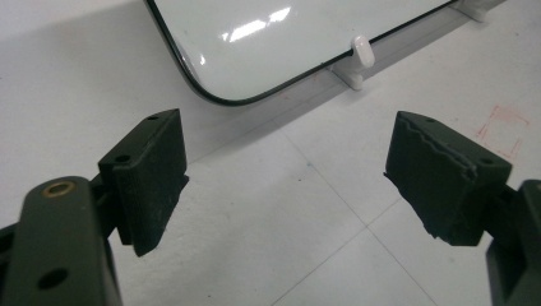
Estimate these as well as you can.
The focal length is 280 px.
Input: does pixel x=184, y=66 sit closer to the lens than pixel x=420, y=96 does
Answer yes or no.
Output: yes
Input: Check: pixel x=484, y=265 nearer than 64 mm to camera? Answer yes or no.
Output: no
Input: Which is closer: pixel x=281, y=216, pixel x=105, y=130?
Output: pixel x=281, y=216
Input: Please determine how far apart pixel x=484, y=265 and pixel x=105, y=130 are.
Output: 241 mm
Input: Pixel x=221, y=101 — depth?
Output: 157 mm
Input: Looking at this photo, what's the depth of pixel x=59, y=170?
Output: 166 mm
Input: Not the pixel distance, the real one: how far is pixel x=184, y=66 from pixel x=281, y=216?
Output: 98 mm
